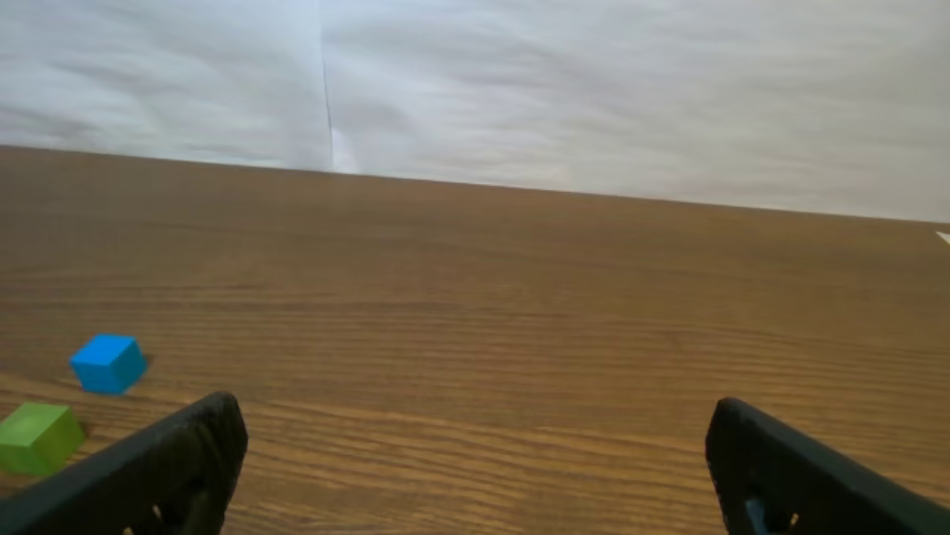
Query: Does the green cube at (40, 433) have to be shifted right or left in the frame to come in line with the gripper?
Result: Right
Query: Need to move the gripper toward the small blue cube at (107, 363) — which way sideways should it go?
Result: Left
Query: Is 8 centimeters forward too far, in the sense that the gripper's fingertips would go past the small blue cube at (107, 363)? (Y/N)
Result: N
